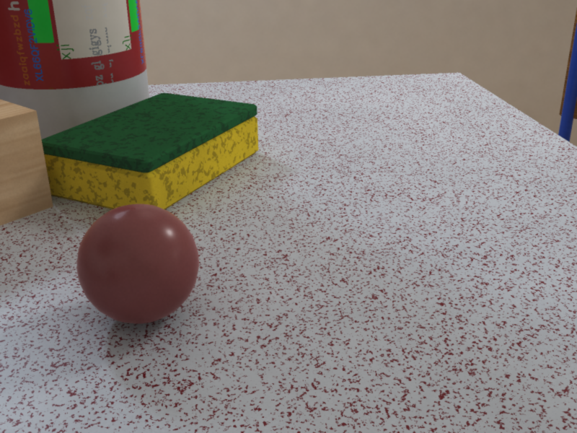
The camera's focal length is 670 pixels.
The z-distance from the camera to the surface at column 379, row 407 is 0.188 meters.
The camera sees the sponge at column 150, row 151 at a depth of 0.302 meters.
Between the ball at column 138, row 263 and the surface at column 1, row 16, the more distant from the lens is the surface at column 1, row 16.
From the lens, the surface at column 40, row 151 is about 0.303 meters away.
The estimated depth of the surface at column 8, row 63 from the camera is 0.358 meters.
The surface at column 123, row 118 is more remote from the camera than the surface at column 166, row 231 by 0.137 meters.
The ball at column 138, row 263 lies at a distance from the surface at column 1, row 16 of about 0.211 meters.
